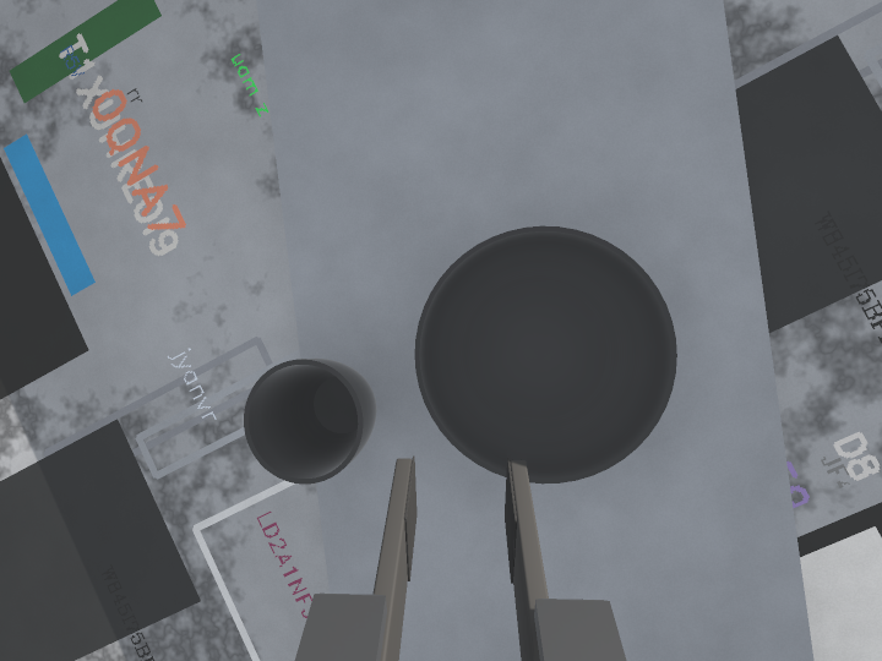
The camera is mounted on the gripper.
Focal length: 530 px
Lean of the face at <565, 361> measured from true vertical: 90°
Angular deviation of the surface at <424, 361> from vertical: 18°
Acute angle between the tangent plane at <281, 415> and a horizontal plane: 80°
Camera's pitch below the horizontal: 82°
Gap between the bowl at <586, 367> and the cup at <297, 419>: 2.1 centimeters
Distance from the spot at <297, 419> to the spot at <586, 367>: 13.3 centimeters
